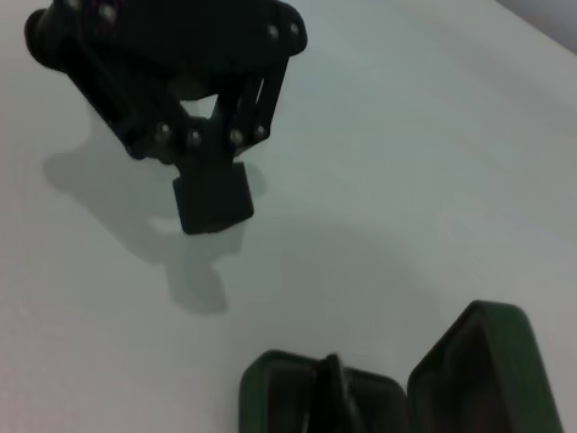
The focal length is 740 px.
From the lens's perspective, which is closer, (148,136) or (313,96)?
(148,136)

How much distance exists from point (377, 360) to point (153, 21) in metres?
0.215

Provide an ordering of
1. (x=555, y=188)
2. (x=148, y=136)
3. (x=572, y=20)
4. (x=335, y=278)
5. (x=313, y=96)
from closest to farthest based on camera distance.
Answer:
1. (x=148, y=136)
2. (x=335, y=278)
3. (x=313, y=96)
4. (x=555, y=188)
5. (x=572, y=20)

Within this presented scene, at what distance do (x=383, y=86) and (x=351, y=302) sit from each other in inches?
7.40

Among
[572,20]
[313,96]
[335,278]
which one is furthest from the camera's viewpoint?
[572,20]

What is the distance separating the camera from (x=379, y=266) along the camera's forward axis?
39.8 centimetres

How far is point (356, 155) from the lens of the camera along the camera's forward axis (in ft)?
1.447

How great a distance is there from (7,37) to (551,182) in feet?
1.299

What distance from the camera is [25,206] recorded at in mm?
299

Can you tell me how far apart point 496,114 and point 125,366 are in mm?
386

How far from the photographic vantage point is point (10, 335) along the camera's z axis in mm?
267

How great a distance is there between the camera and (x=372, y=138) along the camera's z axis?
46.0cm

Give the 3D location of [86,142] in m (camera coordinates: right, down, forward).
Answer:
(-0.091, -0.033, 0.333)

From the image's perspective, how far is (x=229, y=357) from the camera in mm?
313

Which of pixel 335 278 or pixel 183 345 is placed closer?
pixel 183 345

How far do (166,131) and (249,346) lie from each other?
13.7 centimetres

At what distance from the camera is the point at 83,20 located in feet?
0.633

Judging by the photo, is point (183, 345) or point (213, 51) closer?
point (213, 51)

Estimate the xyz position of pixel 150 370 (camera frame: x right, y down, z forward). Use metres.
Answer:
(-0.053, 0.060, 0.290)

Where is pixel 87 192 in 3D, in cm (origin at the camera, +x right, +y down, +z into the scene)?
(-8.6, -1.0, 31.9)

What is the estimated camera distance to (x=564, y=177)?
0.573 meters

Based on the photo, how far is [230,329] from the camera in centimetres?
32.2
